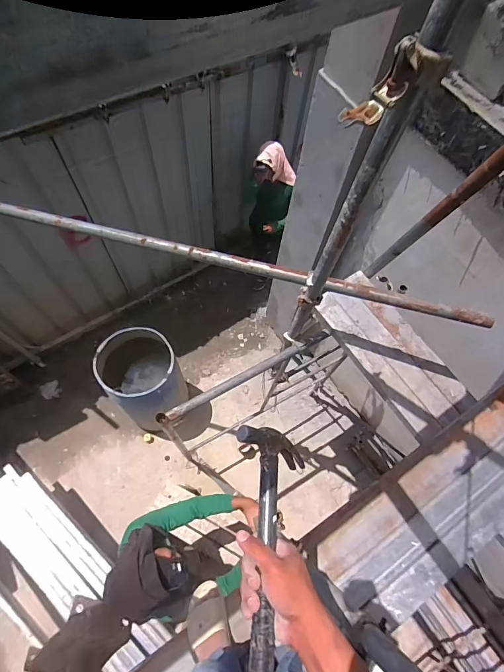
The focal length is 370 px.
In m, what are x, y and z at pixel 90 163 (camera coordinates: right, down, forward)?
(-1.018, -1.089, 2.335)

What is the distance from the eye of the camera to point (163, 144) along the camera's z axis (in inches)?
97.79

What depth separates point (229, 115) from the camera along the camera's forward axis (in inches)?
100.46

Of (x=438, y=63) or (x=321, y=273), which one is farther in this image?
(x=321, y=273)

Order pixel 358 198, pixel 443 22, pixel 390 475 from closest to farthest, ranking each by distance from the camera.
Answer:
pixel 443 22, pixel 358 198, pixel 390 475

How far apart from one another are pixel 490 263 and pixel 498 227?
16.8 cm

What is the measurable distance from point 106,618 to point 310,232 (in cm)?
211.9

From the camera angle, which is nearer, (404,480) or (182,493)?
(404,480)

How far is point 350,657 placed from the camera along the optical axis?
0.40 metres

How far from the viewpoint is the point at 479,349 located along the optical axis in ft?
5.51

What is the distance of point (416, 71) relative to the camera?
1.839 ft

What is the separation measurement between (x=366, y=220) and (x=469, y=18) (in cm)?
90.5

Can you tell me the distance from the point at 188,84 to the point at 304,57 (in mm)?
765

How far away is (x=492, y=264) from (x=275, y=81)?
1872 millimetres

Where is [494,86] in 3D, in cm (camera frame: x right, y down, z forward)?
(79.4, -81.8, 121.0)

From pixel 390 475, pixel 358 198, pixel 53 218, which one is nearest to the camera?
pixel 358 198

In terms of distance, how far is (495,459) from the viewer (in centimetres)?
136.8

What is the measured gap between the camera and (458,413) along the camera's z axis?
1.45 m

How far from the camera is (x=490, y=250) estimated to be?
146.7 centimetres

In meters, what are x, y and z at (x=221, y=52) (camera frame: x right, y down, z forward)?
(-0.176, -1.617, 2.108)

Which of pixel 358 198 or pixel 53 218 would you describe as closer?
pixel 358 198

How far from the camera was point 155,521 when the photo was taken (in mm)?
1631

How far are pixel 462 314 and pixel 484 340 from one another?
1.775 feet
